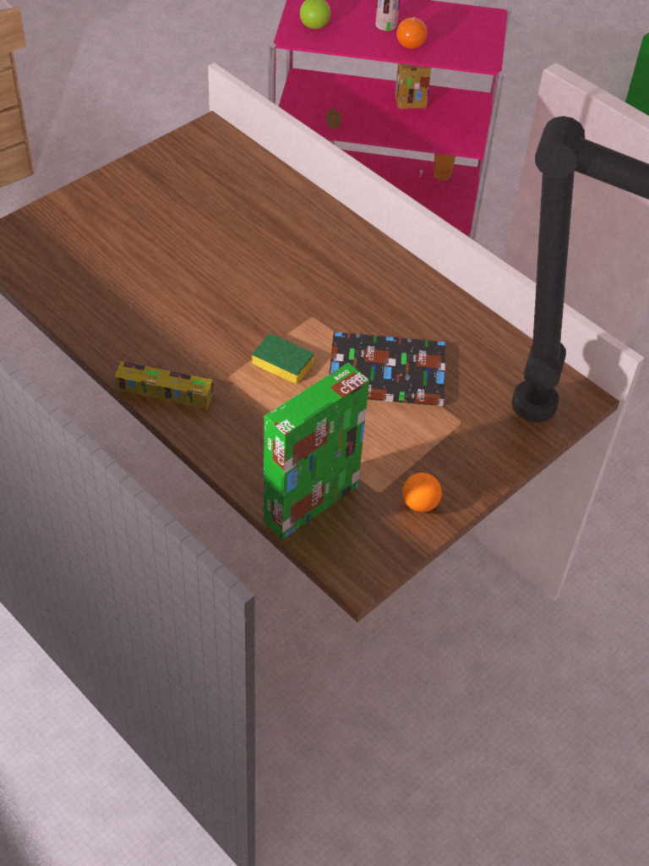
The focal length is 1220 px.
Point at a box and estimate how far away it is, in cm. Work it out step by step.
Pixel: (164, 385)
Opposite edges: (115, 374), (212, 394)
Apparent size = √((212 - 115)² + (394 - 374)²) = 99 px
Actual size ≈ 20.1 cm
Distance = focal length × actual size / apparent size = 1220 × 20.1 / 99 = 247.7 cm
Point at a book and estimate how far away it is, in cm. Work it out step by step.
Pixel: (394, 366)
Opposite edges: (330, 364), (444, 374)
Apparent size = √((444 - 330)² + (374 - 364)²) = 114 px
Actual size ≈ 23.7 cm
Distance = focal length × actual size / apparent size = 1220 × 23.7 / 114 = 253.6 cm
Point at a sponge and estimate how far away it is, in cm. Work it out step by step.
Pixel: (283, 358)
Opposite edges: (258, 347), (308, 369)
Apparent size = √((308 - 258)² + (369 - 347)²) = 55 px
Actual size ≈ 11.6 cm
Distance = focal length × actual size / apparent size = 1220 × 11.6 / 55 = 257.3 cm
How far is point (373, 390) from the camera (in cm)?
250.3
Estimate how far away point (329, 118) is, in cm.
312.1
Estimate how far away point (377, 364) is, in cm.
254.9
